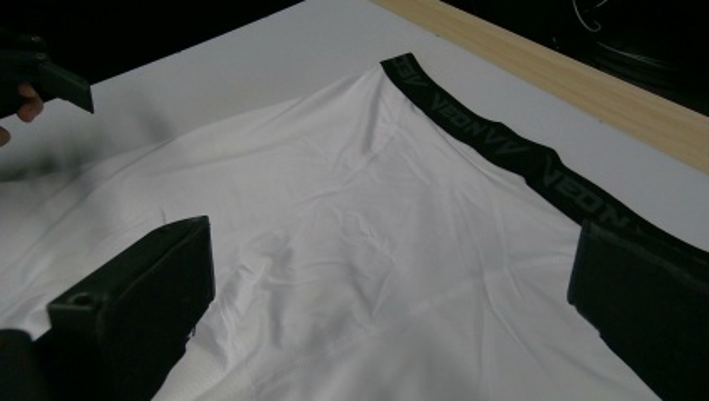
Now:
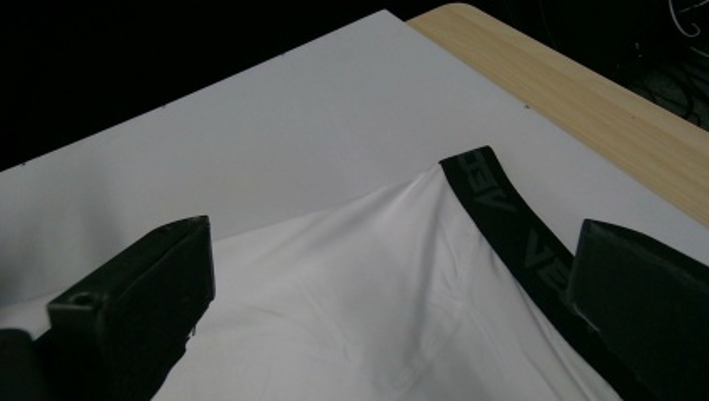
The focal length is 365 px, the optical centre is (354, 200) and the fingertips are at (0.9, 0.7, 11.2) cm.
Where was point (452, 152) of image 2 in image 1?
[388, 57]
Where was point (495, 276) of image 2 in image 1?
[415, 115]
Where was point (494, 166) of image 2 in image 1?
[414, 63]
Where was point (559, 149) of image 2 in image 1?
[456, 55]
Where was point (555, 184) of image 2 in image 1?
[453, 72]
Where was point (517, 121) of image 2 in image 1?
[430, 42]
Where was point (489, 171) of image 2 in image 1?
[411, 66]
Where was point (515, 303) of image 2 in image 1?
[427, 126]
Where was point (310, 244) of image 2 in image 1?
[295, 114]
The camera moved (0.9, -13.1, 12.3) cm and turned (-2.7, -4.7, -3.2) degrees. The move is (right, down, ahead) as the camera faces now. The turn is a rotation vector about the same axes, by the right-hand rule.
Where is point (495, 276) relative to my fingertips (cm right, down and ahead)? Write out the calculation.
Match in image 1: (415, 115)
Lens distortion: small
Without the rotation = (415, 115) rotated by (2.7, 4.7, 3.2) degrees = (453, 99)
Shift in y = 99 − 276 = -177 px
Pixels from centre = 99 − 200 = -101 px
Depth = (focal length × move down − pixels from centre × move ahead) ÷ shift = (365 × (-13.1) − (-101) × 12.3) ÷ (-177) = (-4781.5 − (-1242.3)) ÷ (-177) = -3539.2 ÷ (-177) = 20.0 cm
Right of the camera = (x − centre x) × depth ÷ focal length = (495 − 354) × 20.0 ÷ 365 = 7.7 cm
Down from the camera = (y − centre y) × depth ÷ focal length = (276 − 200) × 20.0 ÷ 365 = 4.2 cm
From the fingertips = (right, down, depth) − fingertips = (7.7, 4.2, 20.0) − (0.9, 0.7, 11.2) = (6.8, 3.5, 8.8) cm
Between the fingers? no
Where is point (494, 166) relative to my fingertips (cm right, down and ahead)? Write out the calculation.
Match in image 1: (414, 63)
Lens distortion: small
Without the rotation = (414, 63) rotated by (2.7, 4.7, 3.2) degrees = (455, 45)
Shift in y = 45 − 166 = -121 px
Pixels from centre = 45 − 200 = -155 px
Depth = (focal length × move down − pixels from centre × move ahead) ÷ shift = (365 × (-13.1) − (-155) × 12.3) ÷ (-121) = (-4781.5 − (-1906.5)) ÷ (-121) = -2875 ÷ (-121) = 23.8 cm
Right of the camera = (x − centre x) × depth ÷ focal length = (494 − 354) × 23.8 ÷ 365 = 9.1 cm
Down from the camera = (y − centre y) × depth ÷ focal length = (166 − 200) × 23.8 ÷ 365 = -2.2 cm
From the fingertips = (right, down, depth) − fingertips = (9.1, -2.2, 23.8) − (0.9, 0.7, 11.2) = (8.2, -2.9, 12.6) cm
Between the fingers? no
